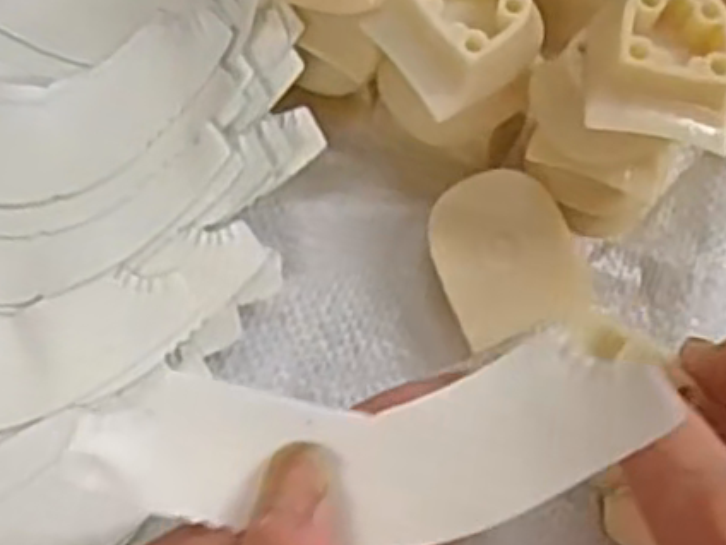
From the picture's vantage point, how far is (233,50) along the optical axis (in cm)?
30.0

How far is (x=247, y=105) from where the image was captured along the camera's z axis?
0.30m

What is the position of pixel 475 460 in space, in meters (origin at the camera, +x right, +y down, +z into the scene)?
(0.023, 0.038, 0.210)

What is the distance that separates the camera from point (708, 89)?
261mm

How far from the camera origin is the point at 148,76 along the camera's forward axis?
30.6 centimetres

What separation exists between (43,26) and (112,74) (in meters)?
0.03

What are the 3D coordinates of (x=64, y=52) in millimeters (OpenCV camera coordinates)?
(-91, -67, 318)

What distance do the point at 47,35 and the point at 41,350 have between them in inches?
3.94

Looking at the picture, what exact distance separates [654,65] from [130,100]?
0.485ft

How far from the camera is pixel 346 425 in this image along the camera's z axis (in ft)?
0.69

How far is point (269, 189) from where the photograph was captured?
0.30 metres

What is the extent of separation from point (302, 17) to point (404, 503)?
15.5 centimetres

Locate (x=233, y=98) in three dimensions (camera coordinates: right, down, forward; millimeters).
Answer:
(-37, -50, 300)

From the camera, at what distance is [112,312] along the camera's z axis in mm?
292

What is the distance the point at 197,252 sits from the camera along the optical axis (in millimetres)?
296

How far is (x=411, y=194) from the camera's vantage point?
323mm

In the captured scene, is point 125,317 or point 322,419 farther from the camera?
point 125,317

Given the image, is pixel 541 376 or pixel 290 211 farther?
pixel 290 211

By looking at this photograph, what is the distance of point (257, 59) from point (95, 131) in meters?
0.05

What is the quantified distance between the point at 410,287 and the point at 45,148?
0.11 meters
